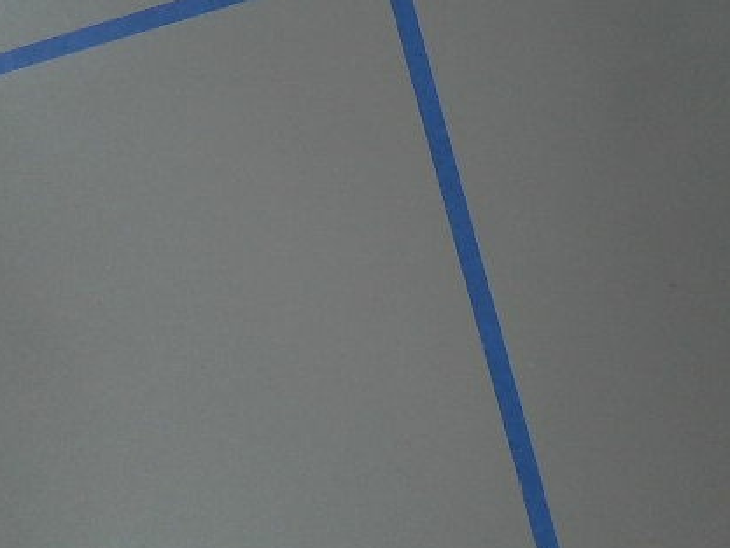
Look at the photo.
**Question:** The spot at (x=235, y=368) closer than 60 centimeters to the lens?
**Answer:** Yep.

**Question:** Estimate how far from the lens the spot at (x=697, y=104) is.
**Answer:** 36.3 centimeters.

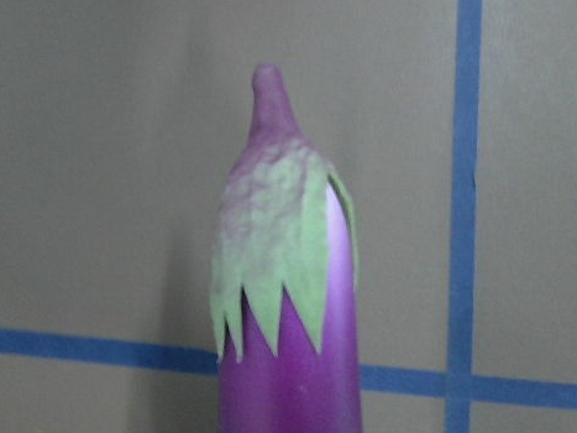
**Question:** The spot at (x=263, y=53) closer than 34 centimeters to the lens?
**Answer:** Yep.

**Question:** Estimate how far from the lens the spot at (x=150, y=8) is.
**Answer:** 26.6 centimeters.

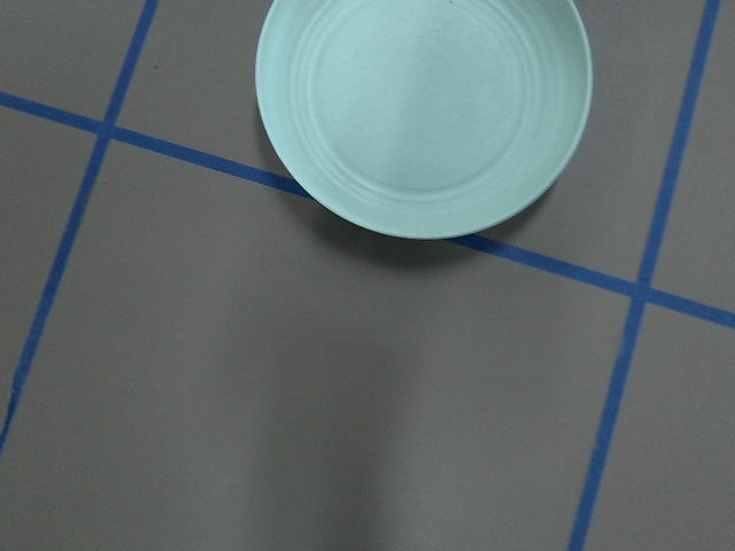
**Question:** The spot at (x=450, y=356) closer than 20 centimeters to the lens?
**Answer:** Nope.

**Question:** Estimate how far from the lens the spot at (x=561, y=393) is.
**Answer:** 37.6 centimeters.

